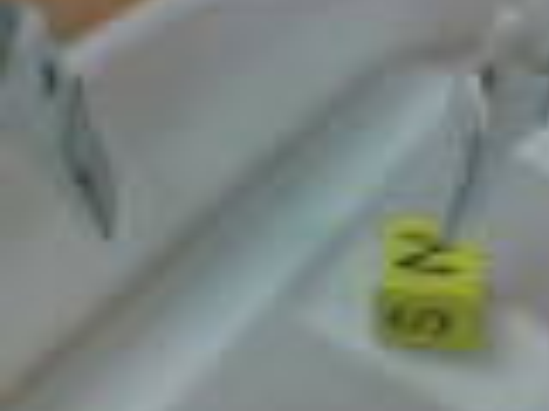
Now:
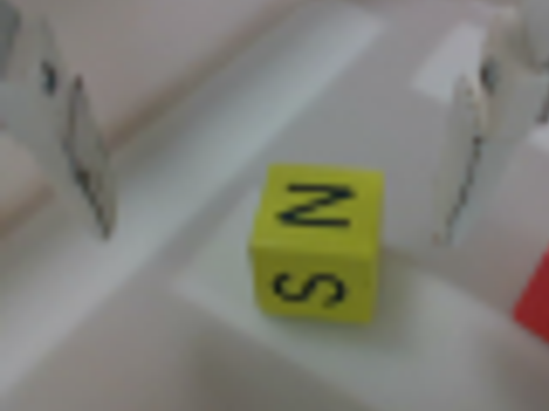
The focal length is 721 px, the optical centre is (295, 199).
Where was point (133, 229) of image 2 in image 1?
[266, 267]
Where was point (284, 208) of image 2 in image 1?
[401, 256]
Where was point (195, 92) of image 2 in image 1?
[304, 148]
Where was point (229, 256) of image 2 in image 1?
[346, 291]
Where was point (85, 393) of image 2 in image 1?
[244, 402]
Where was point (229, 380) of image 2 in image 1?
[356, 393]
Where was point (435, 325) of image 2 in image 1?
[521, 350]
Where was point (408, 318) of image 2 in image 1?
[498, 344]
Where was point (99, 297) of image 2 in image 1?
[245, 324]
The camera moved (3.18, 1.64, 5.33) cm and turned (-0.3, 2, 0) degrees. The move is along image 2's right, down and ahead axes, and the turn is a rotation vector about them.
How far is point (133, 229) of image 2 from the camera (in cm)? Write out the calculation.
Same point in image 1: (266, 267)
Lens distortion: small
Corrected for the turn = (266, 267) rotated by (0.3, -2, 0) degrees = (241, 263)
Shift in x = 241 − 133 = 108 px
Pixels from centre = 241 − 295 = -54 px
Depth = (focal length × move right − pixels from centre × move ahead) / shift = (721 × 3.18 − (-54) × 5.33) / 108 = (2292.78 − (-287.82)) / 108 = 2580.6 / 108 = 23.9 cm
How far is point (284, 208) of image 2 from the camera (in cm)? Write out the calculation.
Same point in image 1: (401, 256)
Lens distortion: small
Corrected for the turn = (401, 256) rotated by (0.3, -2, 0) degrees = (375, 252)
Shift in x = 375 − 284 = 91 px
Pixels from centre = 375 − 295 = 80 px
Depth = (focal length × move right − pixels from centre × move ahead) / shift = (721 × 3.18 − 80 × 5.33) / 91 = (2292.78 − 426.4) / 91 = 1866.38 / 91 = 20.5 cm
